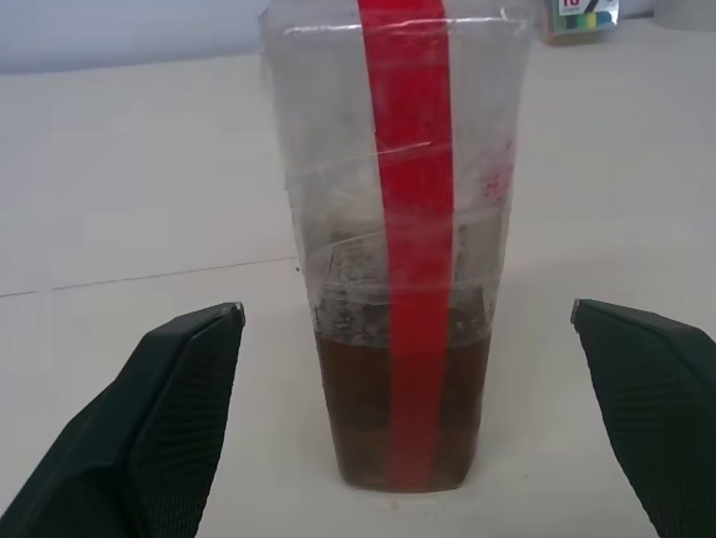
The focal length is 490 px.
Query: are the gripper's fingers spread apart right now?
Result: yes, they're open
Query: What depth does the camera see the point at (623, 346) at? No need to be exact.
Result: Around 8 cm
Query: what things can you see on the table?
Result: a clear container of brown liquid with a red stripe, a small colourful pack, part of a pale rounded object
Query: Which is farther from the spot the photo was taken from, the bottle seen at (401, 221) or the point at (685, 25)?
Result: The point at (685, 25)
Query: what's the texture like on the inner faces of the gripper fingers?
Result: they're covered in fine ridges.
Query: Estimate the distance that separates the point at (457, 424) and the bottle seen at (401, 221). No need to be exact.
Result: Around 7 cm
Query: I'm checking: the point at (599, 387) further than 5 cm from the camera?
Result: Yes
